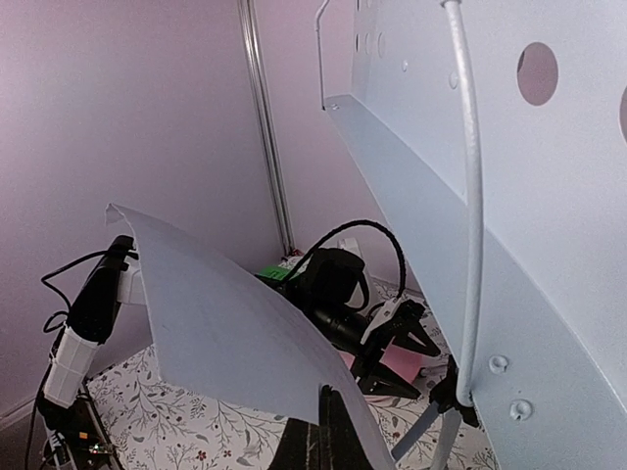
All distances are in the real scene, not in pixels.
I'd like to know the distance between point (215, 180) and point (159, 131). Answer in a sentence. The distance from point (215, 180) to point (159, 131) is 20.7 centimeters.
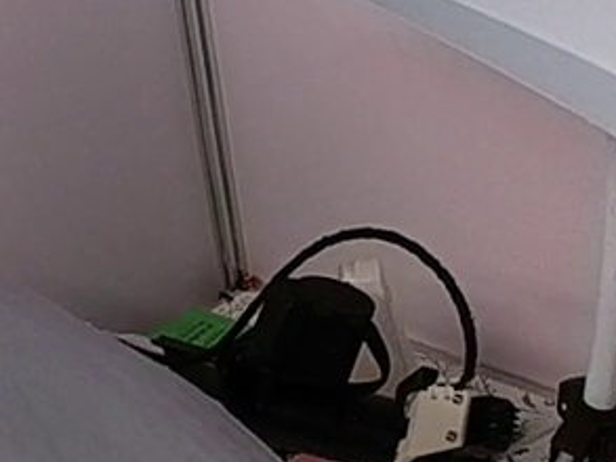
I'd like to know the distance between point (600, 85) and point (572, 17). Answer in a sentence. The distance from point (600, 85) to point (572, 17) is 3.1 centimeters.
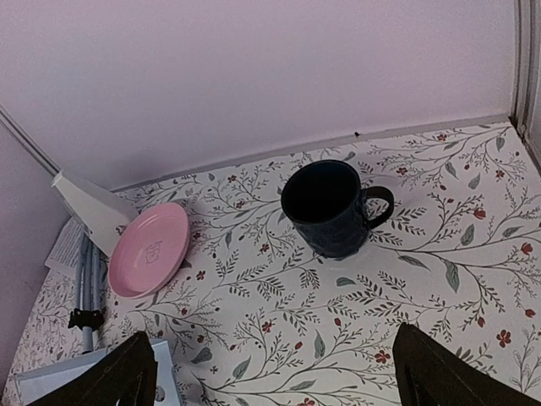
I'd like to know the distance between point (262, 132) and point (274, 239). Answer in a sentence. The distance from point (262, 132) to point (274, 239) is 22.6 centimeters.
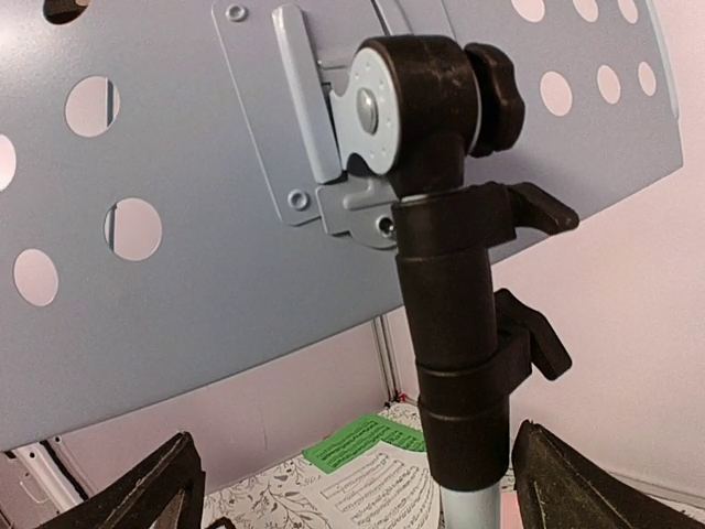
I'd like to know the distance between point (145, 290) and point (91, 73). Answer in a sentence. The distance from point (145, 290) to point (91, 73) is 7.0 centimeters.
